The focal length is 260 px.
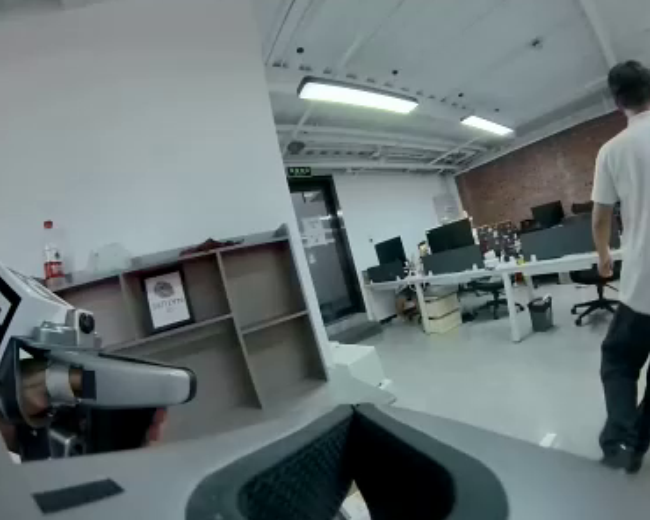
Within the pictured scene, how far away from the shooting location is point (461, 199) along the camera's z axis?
5.255 metres

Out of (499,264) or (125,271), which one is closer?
(125,271)

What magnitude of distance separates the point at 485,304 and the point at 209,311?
3664 mm

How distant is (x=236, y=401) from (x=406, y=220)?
4560 millimetres

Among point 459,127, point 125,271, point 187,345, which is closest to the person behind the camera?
point 125,271

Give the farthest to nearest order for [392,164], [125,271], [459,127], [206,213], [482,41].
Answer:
[392,164], [459,127], [482,41], [206,213], [125,271]

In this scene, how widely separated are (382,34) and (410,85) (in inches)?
36.49

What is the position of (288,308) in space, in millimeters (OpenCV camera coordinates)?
(-141, 186, 1019)

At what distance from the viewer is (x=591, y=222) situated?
1410mm

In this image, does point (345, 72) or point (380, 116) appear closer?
point (345, 72)

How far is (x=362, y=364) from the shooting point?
161.8 centimetres

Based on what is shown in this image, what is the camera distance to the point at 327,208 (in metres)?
4.341

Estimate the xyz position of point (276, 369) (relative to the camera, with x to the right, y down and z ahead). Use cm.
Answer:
(-19.0, 41.7, 96.8)

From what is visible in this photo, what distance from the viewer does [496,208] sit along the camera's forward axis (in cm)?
465.5

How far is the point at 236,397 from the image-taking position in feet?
2.905

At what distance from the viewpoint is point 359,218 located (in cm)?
447.7

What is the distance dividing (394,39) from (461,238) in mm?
2002

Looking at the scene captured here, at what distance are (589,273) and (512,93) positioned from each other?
102.88 inches

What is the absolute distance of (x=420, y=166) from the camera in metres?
4.646

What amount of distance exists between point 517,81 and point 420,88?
1321 mm

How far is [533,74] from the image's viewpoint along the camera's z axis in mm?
2341

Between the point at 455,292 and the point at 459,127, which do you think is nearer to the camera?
the point at 455,292

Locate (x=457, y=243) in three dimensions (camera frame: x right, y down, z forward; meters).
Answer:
(1.405, -0.191, 2.624)
